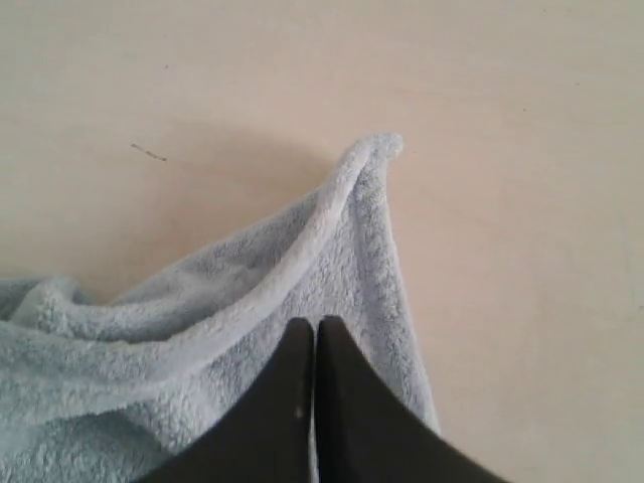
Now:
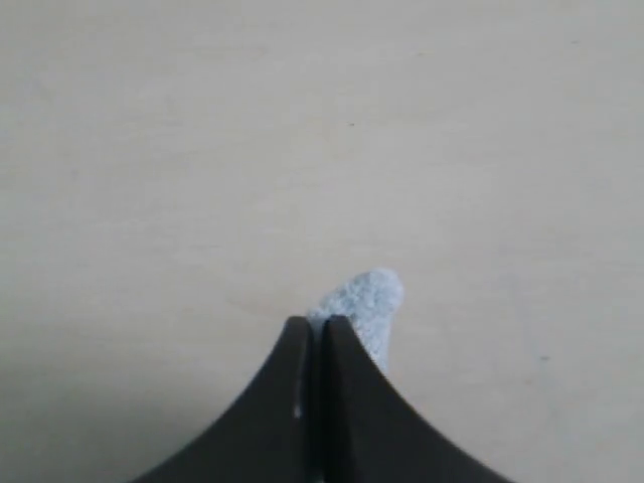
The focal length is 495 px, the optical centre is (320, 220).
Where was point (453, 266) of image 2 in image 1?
[583, 222]
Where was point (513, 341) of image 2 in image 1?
[618, 286]
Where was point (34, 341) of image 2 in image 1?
[280, 166]
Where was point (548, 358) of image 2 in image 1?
[641, 306]
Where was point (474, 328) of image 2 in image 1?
[591, 267]
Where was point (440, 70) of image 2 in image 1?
[597, 99]
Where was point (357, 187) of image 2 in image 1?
[525, 150]
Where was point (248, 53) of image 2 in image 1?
[468, 46]
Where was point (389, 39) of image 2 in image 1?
[566, 69]
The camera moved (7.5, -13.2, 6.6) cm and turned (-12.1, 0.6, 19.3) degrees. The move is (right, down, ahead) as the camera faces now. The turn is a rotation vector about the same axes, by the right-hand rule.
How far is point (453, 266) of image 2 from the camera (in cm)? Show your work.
Same point in image 1: (583, 222)
Lens distortion: small
Without the rotation = (583, 222) rotated by (12.1, -0.6, -19.3) degrees = (555, 28)
Parallax in y = 28 − 266 = -238 px
Pixels from centre = 28 − 220 = -192 px
Depth = (focal length × move down − pixels from centre × move ahead) / parallax = (495 × (-13.2) − (-192) × 6.6) / (-238) = (-6534 − (-1267.2)) / (-238) = -5266.8 / (-238) = 22.1 cm
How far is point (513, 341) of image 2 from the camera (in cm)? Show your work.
Same point in image 1: (618, 286)
Lens distortion: small
Without the rotation = (618, 286) rotated by (12.1, -0.6, -19.3) degrees = (603, 81)
Parallax in y = 81 − 341 = -260 px
Pixels from centre = 81 − 220 = -139 px
Depth = (focal length × move down − pixels from centre × move ahead) / parallax = (495 × (-13.2) − (-139) × 6.6) / (-260) = (-6534 − (-917.4)) / (-260) = -5616.6 / (-260) = 21.6 cm
